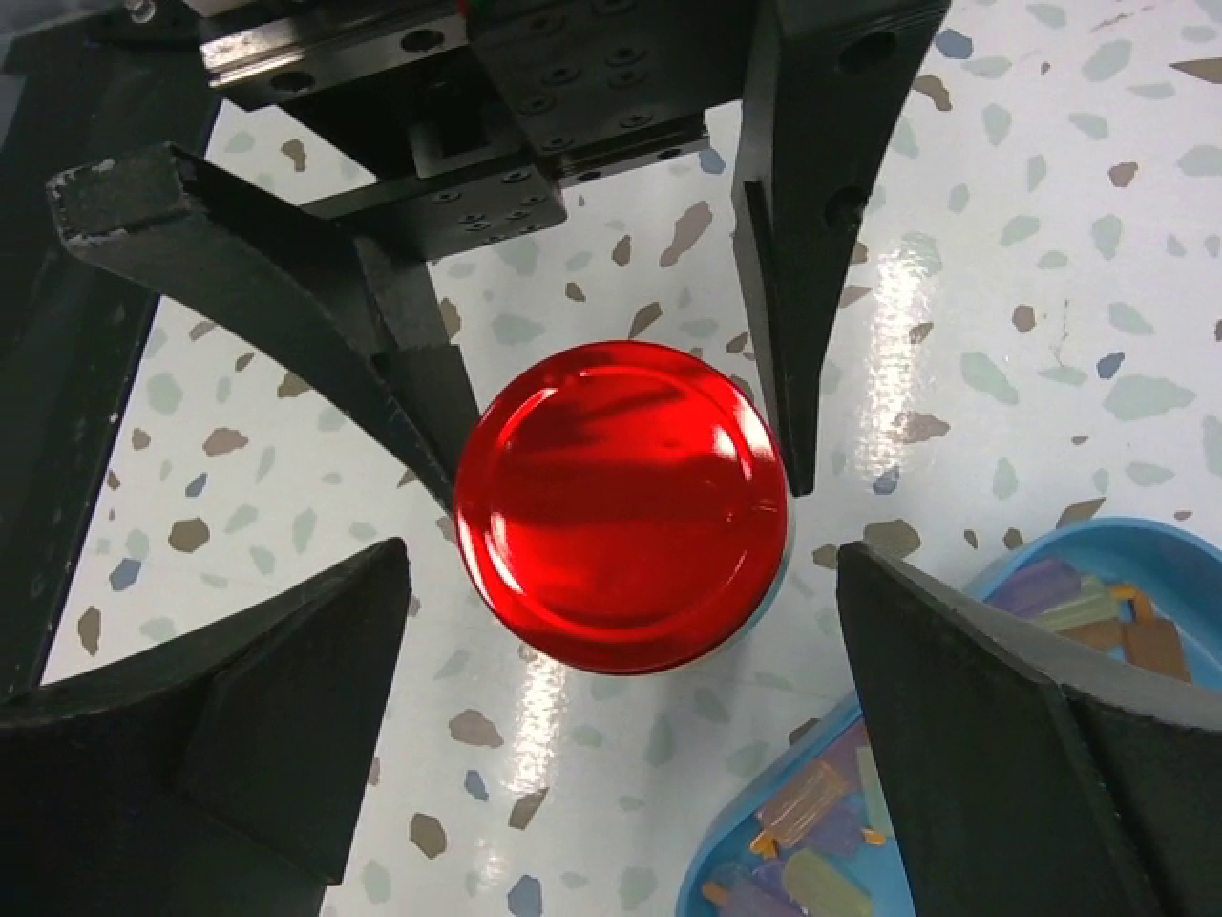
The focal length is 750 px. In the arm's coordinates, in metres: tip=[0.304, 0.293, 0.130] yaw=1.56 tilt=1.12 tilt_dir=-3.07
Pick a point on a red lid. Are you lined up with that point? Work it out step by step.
Red lid: at (621, 507)
Spot straight below the gripper: (619, 560)
Error right in the picture ≈ 0.003 m
Error up in the picture ≈ 0.008 m
Picture right, in the arm's axes = (cos(yaw), sin(yaw)) = (cos(1.56), sin(1.56)) = (0.011, 1.000)
Picture up, in the arm's axes = (-sin(yaw), cos(yaw)) = (-1.000, 0.011)
Move = error right × picture right + error up × picture up = 0.003 × (0.011, 1.000) + 0.008 × (-1.000, 0.011) = (-0.008, 0.003) m
Goal = tip + move = (0.304, 0.293) + (-0.008, 0.003) = (0.296, 0.296) m
Distance to move = √((-0.008)² + 0.003²) = 0.009 m
Lined up (within 0.02 m)? 0.009 < 0.02, so yes
